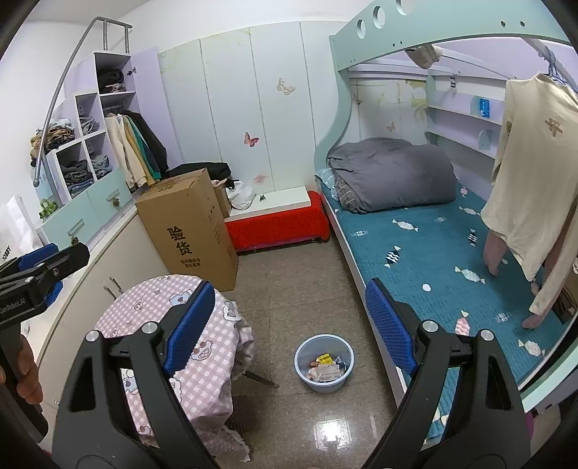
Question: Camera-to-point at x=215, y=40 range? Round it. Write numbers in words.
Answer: One hundred twenty-four centimetres

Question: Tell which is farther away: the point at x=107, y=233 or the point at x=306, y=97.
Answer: The point at x=306, y=97

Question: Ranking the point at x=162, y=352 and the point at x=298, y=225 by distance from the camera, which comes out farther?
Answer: The point at x=298, y=225

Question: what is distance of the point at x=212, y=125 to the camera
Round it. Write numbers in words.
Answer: One hundred sixty-one centimetres

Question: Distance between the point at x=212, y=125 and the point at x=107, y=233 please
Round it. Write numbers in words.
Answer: One hundred fifteen centimetres

